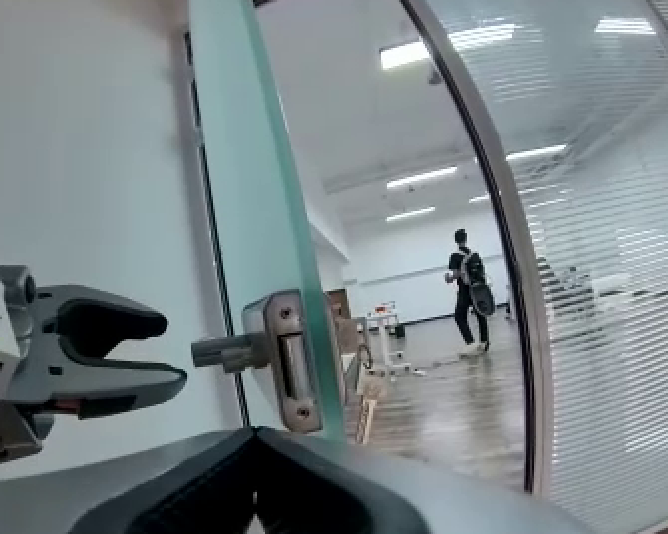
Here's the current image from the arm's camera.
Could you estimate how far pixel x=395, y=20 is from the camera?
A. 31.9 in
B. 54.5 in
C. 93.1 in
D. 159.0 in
C.
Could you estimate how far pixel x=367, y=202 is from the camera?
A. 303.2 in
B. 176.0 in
B.
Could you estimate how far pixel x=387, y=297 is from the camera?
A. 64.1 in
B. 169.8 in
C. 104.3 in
B.
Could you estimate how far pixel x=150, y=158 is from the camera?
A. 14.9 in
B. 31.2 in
B.
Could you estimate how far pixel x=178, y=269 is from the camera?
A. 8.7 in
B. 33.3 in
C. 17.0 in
B.
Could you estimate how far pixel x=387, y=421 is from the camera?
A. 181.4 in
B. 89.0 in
B.
